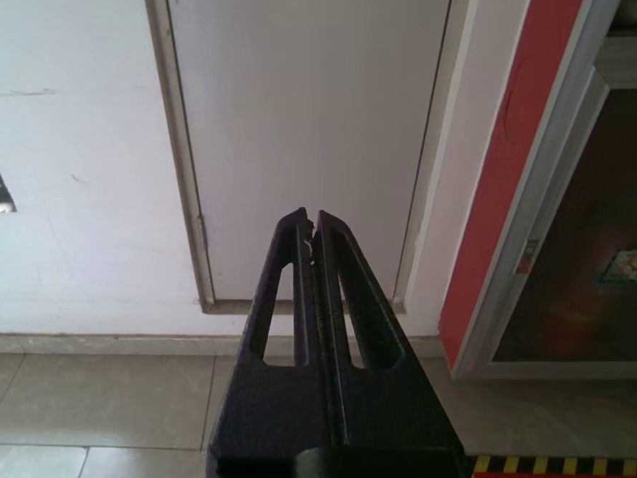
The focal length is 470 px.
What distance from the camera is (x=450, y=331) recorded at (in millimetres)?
1201

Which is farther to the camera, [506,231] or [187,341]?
[187,341]

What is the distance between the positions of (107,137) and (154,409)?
739mm

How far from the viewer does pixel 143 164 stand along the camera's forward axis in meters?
0.975

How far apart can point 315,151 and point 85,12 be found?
0.506m

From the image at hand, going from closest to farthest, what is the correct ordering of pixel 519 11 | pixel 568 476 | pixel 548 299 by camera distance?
pixel 519 11 < pixel 548 299 < pixel 568 476

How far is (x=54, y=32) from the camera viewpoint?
798mm

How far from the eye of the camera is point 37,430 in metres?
1.163

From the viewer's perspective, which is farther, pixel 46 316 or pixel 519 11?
pixel 46 316

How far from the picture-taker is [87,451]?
112.8 centimetres

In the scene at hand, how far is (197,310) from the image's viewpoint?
127.1cm

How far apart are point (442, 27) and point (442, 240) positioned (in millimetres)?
474

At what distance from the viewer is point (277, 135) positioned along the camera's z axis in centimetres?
98.2

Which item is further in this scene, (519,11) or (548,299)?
(548,299)

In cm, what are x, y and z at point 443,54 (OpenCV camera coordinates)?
(23.1, -34.5, 90.2)

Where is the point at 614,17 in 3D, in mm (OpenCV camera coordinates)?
(396, -298, 674)

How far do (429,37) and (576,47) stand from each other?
0.262 m

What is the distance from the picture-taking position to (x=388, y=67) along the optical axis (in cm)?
90.9

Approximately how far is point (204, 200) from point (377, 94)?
448 millimetres

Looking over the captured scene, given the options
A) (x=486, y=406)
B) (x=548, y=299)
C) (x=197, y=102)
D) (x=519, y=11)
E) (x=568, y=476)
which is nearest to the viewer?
(x=519, y=11)

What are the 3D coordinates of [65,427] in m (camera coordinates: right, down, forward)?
(-0.674, 0.504, 1.174)

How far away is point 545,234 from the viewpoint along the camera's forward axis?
90.7 centimetres

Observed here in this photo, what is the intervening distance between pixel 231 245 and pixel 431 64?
609 mm
